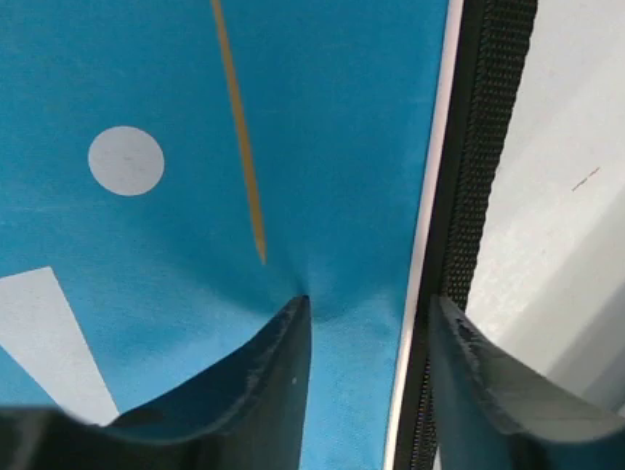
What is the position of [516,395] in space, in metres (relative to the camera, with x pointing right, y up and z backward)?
(0.030, -0.024, -0.082)

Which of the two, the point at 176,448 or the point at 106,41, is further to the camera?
the point at 106,41

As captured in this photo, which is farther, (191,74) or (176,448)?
(191,74)

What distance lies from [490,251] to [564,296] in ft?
0.103

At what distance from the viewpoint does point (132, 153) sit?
0.132m

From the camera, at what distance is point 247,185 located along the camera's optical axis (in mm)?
137

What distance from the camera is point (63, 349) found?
15.0cm

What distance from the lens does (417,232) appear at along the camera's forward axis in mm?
143

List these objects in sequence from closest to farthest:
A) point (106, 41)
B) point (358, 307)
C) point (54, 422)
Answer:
point (54, 422) → point (106, 41) → point (358, 307)

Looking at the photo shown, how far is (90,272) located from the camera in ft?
0.467

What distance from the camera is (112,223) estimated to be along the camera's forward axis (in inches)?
5.43

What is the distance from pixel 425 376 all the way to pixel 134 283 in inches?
3.25

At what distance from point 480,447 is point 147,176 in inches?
3.72

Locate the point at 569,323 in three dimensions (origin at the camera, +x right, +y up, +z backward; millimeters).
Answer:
(82, -28, -173)

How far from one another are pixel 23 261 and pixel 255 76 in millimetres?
69

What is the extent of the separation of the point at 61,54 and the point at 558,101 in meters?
0.119

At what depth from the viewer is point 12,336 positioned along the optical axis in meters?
0.147

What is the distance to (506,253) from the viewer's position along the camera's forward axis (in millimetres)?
162

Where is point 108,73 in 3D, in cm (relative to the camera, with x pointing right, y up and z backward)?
(-4.3, 3.4, -12.5)

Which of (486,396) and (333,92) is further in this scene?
(333,92)

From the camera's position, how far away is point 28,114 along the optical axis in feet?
0.419

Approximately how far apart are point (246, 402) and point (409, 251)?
0.073 meters

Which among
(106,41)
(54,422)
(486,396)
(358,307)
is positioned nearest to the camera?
(54,422)
